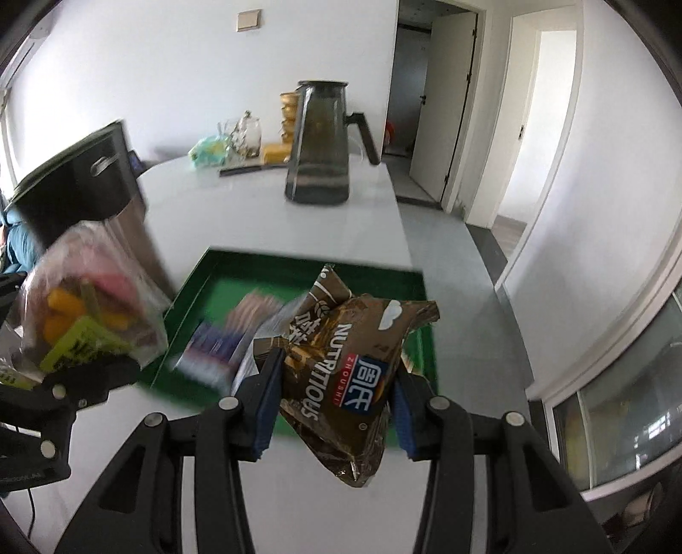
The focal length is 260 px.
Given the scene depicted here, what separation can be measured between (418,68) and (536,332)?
128.54 inches

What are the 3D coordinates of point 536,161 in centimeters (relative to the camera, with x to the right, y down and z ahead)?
(180.5, -111.1, 162.3)

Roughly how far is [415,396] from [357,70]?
35.30 inches

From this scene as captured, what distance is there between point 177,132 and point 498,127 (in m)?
2.08

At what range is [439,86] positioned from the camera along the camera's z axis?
181.3cm

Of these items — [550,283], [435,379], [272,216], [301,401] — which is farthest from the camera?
[550,283]

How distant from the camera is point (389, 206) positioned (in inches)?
20.51

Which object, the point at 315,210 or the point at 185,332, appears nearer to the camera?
the point at 185,332

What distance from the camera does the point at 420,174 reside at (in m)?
2.54

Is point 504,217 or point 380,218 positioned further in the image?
point 504,217

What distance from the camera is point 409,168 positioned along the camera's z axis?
2735mm

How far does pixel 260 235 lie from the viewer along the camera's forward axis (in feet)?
1.38

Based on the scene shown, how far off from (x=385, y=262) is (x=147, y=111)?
1.16 metres

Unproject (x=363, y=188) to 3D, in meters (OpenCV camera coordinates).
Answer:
(0.068, -0.224, 0.575)

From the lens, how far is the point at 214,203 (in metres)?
0.50

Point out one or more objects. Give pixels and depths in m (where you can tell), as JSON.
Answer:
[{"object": "tall smoked-glass pitcher", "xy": [318, 145]}, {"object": "crumpled brown snack packet", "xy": [354, 371], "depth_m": 0.092}, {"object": "white tabletop", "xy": [264, 213], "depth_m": 0.472}, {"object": "green tray", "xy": [294, 273], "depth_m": 0.350}, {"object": "dark bin", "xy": [85, 183]}]

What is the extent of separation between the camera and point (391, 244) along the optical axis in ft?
1.39

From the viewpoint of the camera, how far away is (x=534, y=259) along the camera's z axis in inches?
43.19
